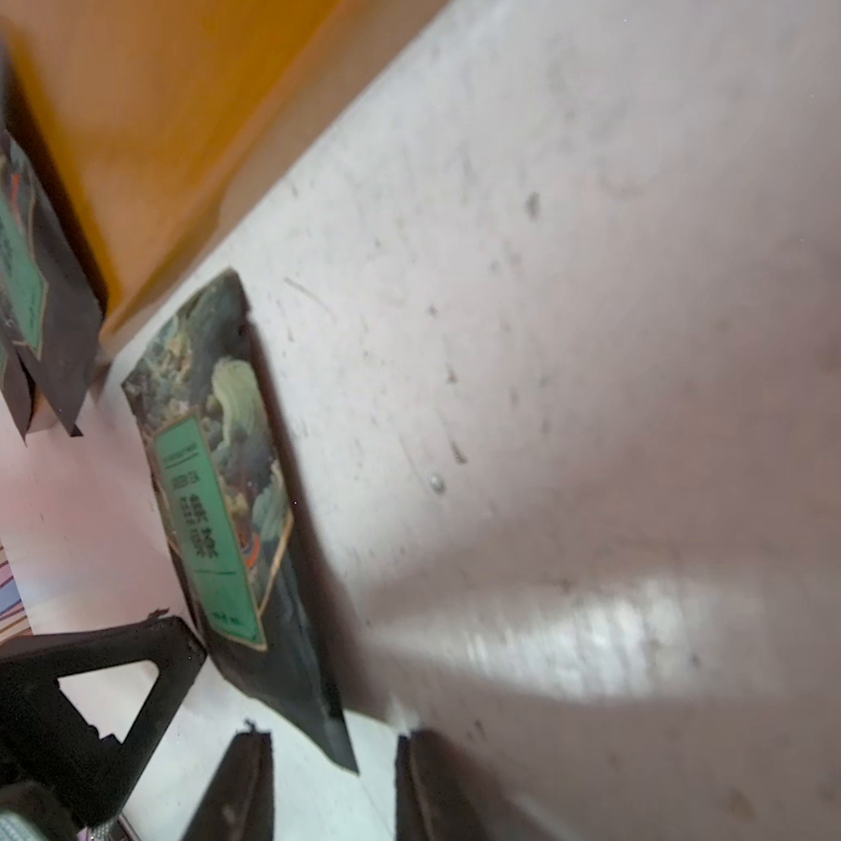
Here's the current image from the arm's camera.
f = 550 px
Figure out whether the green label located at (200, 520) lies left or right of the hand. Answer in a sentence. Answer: Relative to the gripper, the green label located at (200, 520) is on the left.
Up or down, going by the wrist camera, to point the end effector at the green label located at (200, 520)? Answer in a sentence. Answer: In my own camera frame, to point at the green label located at (200, 520) I have to go up.
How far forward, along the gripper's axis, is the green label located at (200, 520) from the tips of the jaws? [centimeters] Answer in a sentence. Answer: To be level with the green label located at (200, 520), the gripper must still advance 4.4 centimetres.
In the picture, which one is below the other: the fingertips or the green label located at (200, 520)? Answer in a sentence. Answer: The fingertips appear below the green label located at (200, 520) in the picture.
